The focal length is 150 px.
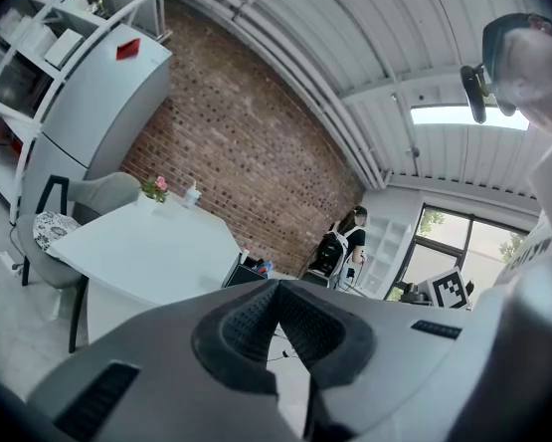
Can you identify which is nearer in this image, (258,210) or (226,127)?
(226,127)

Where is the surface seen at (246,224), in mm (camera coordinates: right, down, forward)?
(-346, 43, 1725)

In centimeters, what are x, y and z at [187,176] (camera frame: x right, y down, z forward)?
(-84.4, -40.8, 126.6)

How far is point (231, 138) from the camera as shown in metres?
1.356

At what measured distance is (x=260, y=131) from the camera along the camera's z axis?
1477mm

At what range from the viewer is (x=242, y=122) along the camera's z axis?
1355 millimetres

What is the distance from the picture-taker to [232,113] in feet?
4.175

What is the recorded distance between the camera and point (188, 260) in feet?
1.425

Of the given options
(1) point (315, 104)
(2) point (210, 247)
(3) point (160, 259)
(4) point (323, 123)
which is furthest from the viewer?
(4) point (323, 123)

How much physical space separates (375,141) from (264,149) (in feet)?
6.170

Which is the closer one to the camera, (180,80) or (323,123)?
(180,80)

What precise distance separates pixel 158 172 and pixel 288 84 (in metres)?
1.807

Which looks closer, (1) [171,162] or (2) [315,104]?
(1) [171,162]

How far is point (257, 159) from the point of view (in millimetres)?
1561

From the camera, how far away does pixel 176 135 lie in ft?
3.596

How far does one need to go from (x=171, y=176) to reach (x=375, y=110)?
2.568m

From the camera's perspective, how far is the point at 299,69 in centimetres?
118.2

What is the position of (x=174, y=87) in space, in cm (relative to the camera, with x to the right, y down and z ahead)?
(-95.4, -121.6, 91.4)

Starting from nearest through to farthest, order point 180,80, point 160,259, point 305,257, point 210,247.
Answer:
point 160,259 < point 210,247 < point 180,80 < point 305,257

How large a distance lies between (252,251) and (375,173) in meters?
2.313

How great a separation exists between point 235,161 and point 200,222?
84.6 centimetres

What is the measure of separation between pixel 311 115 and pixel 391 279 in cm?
272.9

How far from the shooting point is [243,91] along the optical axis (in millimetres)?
1235
